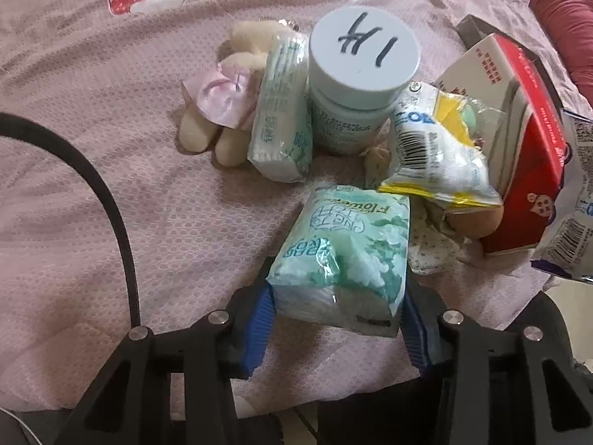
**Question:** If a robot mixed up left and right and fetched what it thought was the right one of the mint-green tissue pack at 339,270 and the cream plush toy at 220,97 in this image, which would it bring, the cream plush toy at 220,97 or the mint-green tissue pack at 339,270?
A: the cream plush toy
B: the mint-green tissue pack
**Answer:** A

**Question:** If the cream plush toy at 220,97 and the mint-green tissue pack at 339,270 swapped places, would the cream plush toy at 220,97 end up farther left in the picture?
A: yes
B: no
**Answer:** B

